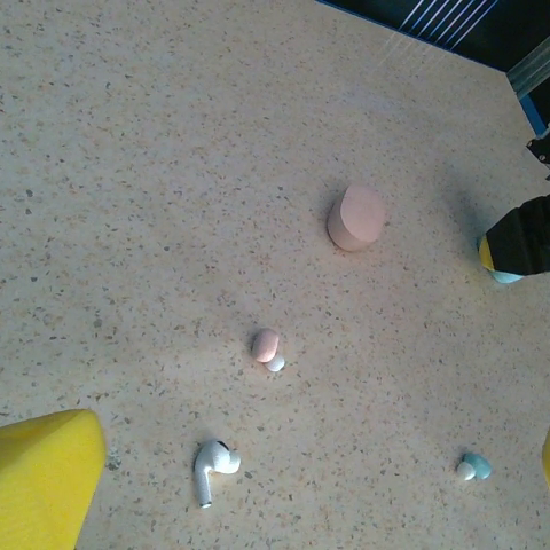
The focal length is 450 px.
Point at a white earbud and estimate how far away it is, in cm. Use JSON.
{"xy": [215, 468], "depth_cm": 23.3}
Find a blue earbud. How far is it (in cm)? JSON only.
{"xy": [476, 465], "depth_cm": 32.8}
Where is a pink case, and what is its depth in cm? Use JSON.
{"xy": [355, 217], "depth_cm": 34.8}
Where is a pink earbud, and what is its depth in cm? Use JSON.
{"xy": [264, 345], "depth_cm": 27.7}
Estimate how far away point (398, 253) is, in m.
0.395
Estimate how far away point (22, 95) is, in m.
0.269
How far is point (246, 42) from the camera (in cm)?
40.3
